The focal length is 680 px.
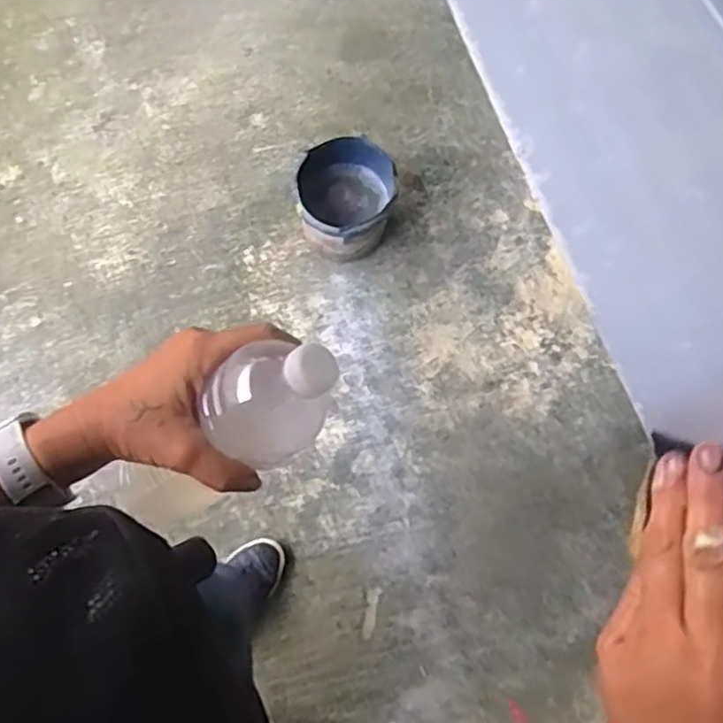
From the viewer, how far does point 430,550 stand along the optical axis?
4.882 ft

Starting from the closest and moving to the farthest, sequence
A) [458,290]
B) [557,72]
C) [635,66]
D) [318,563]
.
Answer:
[635,66] → [557,72] → [318,563] → [458,290]

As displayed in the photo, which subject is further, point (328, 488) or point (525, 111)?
point (328, 488)

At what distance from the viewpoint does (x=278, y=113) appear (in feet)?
5.655

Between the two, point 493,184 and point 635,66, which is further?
point 493,184

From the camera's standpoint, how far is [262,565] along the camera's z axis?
1.450 meters

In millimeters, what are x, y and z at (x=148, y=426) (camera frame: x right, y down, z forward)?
(-132, 37, 438)

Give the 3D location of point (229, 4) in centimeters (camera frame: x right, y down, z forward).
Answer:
(-38.8, -104.9, 186.2)

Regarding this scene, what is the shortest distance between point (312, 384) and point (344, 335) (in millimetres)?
1177

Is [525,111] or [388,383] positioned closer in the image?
[525,111]

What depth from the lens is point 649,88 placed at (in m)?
0.352

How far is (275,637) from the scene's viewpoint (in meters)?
1.437

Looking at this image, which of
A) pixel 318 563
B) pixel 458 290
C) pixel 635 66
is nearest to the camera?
pixel 635 66

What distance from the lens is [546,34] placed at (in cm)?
40.0

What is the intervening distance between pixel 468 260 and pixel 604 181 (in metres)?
1.273

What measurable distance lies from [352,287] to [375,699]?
84.1 cm

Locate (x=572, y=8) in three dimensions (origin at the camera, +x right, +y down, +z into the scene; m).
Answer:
(0.129, -0.215, 0.383)

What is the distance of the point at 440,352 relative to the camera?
5.205 feet

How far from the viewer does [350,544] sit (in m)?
1.484

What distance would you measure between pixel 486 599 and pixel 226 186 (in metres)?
1.116

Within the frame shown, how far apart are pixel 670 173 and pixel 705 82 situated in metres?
0.049

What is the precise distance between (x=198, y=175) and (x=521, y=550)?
1.148 m

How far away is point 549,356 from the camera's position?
159.8 cm
